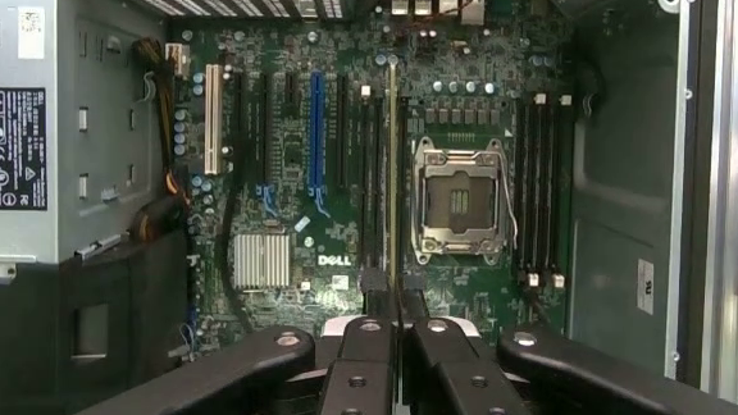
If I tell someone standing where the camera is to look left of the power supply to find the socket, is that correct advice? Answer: no
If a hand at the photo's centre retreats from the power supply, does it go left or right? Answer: right
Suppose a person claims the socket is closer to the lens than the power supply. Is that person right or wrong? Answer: wrong
